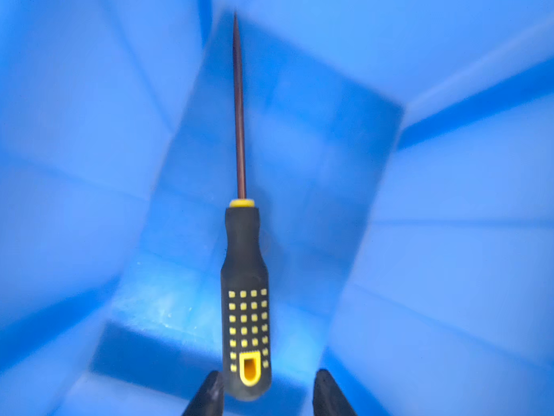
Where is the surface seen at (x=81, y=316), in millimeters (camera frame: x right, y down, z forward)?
(-83, 43, 109)

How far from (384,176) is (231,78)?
0.348ft

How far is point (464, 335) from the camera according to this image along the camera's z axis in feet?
0.293

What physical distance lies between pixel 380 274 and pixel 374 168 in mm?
63

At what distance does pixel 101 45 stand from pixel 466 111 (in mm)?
145

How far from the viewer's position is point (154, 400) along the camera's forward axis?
141 mm

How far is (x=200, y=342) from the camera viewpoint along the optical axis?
0.149 metres

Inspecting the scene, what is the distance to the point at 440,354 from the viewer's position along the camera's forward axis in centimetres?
9.4

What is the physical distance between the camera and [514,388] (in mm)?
72

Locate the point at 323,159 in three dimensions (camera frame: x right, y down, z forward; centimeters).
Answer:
(2.8, -2.7, 16.5)

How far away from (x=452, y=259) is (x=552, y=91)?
61 millimetres

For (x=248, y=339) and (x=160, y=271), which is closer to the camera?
(x=248, y=339)

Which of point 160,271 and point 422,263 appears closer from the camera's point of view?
point 422,263

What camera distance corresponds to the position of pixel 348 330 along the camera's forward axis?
149 millimetres

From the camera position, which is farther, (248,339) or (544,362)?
(248,339)

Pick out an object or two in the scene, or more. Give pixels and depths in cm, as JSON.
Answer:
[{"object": "screwdriver", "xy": [244, 298], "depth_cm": 12.8}, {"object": "bin", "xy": [476, 182], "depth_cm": 11.0}]

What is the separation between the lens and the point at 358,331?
14.0cm

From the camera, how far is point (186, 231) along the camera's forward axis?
0.486 ft
